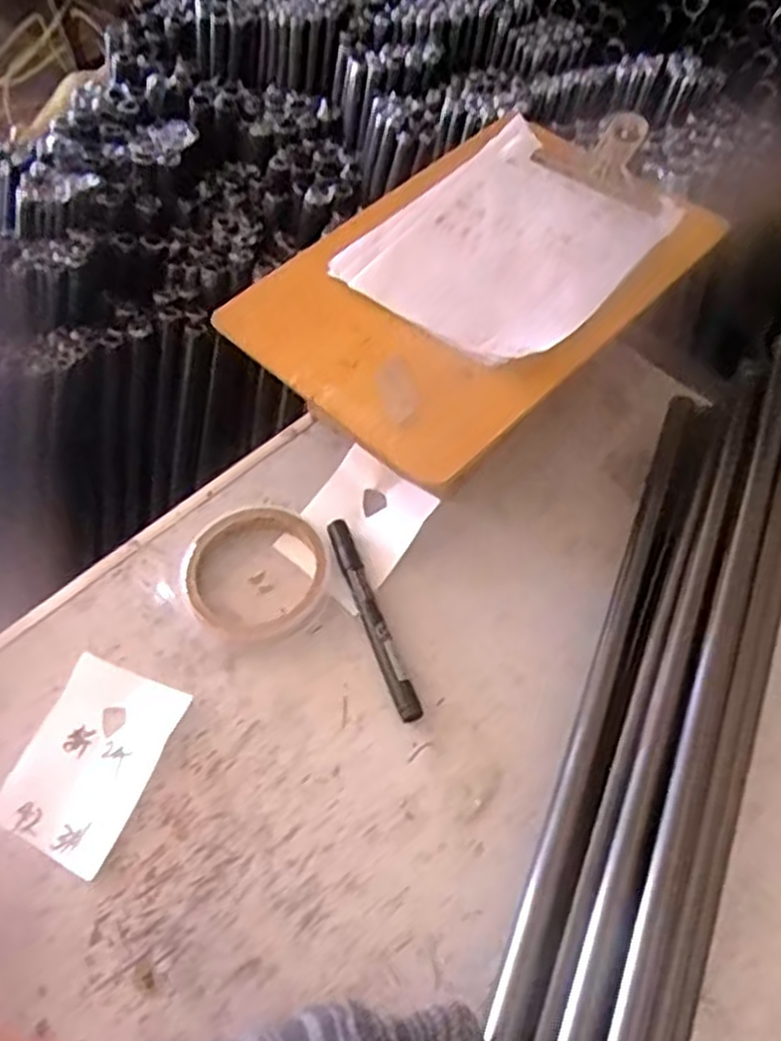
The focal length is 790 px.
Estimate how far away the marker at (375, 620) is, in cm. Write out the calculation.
Edges: (332, 521), (415, 721)
Actual size across the line of sight ≈ 13.5 cm
Size in the image = √((415 - 332)² + (721 - 521)²) = 217 px
Depth = focal length × actual size / size in the image = 790 × 13.5 / 217 = 49.1 cm
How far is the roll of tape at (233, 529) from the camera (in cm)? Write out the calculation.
Edges: (181, 573), (328, 573)
Actual size across the line of sight ≈ 9.4 cm
Size in the image = 328 - 181 = 147 px
Depth = focal length × actual size / size in the image = 790 × 9.4 / 147 = 50.5 cm
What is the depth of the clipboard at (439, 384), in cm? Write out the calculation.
Edges: (319, 414), (633, 133)
Actual size across the line of sight ≈ 26.5 cm
Size in the image = √((633 - 319)² + (414 - 133)²) = 421 px
Depth = focal length × actual size / size in the image = 790 × 26.5 / 421 = 49.7 cm
